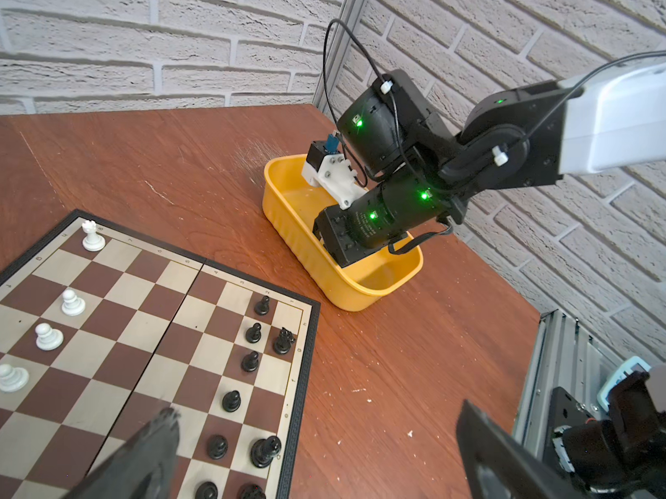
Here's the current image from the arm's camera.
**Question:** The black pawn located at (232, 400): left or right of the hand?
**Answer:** Relative to the end effector, the black pawn located at (232, 400) falls on the left.

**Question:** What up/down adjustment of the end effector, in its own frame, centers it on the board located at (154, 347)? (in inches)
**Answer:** The TCP, moving up or down in the end effector's frame to center on the board located at (154, 347), needs to go 3.8 in down.

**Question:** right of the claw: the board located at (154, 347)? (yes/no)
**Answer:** No

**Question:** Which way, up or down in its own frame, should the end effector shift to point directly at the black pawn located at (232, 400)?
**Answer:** In the end effector's frame, pointing straight at the black pawn located at (232, 400) requires the gripper to move down.

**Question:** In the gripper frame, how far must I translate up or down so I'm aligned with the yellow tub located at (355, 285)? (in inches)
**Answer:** The up/down offset of the yellow tub located at (355, 285) from the tool axis, in gripper coordinates, is 3.6 in down.

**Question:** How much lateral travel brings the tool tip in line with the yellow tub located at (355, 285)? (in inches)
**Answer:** Compared with the fingertips, the yellow tub located at (355, 285) sits off to the side by 1.8 in right.

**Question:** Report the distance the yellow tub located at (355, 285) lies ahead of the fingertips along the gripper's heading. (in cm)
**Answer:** Ignoring sideways offset, the yellow tub located at (355, 285) is ahead of the fingertips along the gripper's pointing direction by 22.6 cm.

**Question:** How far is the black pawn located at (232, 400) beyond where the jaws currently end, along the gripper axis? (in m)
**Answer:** In the gripper's forward direction, the gap from the tips to the black pawn located at (232, 400) measures 0.105 m.

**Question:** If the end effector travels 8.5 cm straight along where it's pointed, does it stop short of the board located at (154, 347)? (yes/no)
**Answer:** Yes

